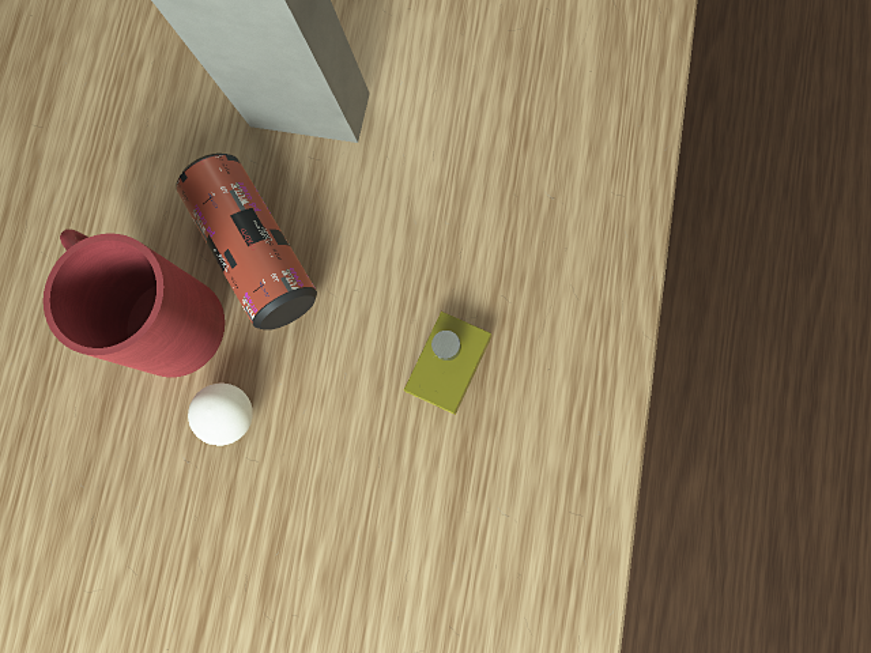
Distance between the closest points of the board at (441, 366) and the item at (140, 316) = 15.1 cm
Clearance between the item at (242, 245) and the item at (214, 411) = 4.6 cm
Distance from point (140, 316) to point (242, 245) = 11.4 cm
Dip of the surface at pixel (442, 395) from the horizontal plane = 0 degrees
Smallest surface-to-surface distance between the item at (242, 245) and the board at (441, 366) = 9.0 cm
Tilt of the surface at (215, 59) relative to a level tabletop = 90 degrees
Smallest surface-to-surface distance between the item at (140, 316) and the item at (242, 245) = 1.9 cm
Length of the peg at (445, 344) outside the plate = 1.1 cm
